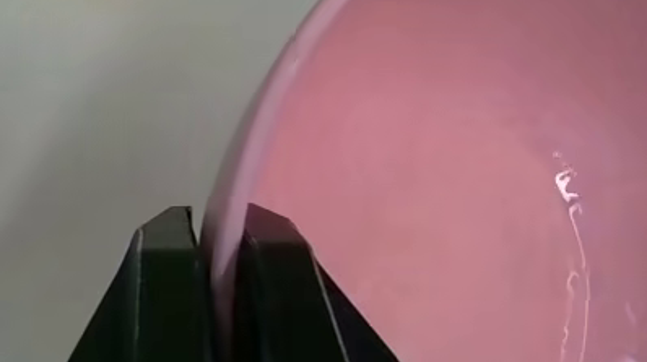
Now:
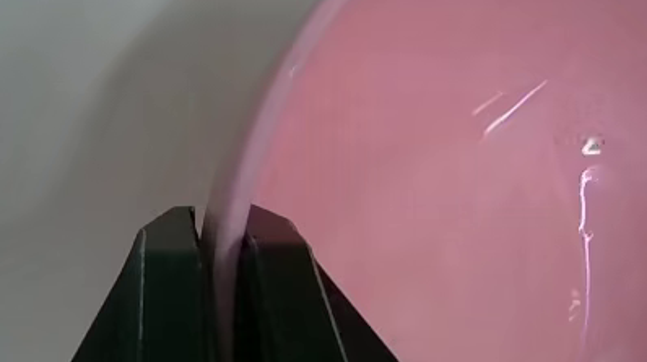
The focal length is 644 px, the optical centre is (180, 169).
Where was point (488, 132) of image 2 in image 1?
hidden
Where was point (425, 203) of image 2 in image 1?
hidden
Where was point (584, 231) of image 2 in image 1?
hidden
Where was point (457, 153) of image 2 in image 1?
hidden
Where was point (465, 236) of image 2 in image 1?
out of view
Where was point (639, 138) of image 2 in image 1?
hidden
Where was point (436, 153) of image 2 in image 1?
hidden
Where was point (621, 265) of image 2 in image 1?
out of view
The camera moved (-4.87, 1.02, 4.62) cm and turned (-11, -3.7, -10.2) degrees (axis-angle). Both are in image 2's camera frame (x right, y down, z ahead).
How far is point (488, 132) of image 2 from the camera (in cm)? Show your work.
In image 1: hidden, so can't triangulate
Estimated depth: about 13.5 cm
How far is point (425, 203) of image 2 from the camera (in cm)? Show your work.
In image 1: hidden, so can't triangulate
Estimated depth: about 13.3 cm
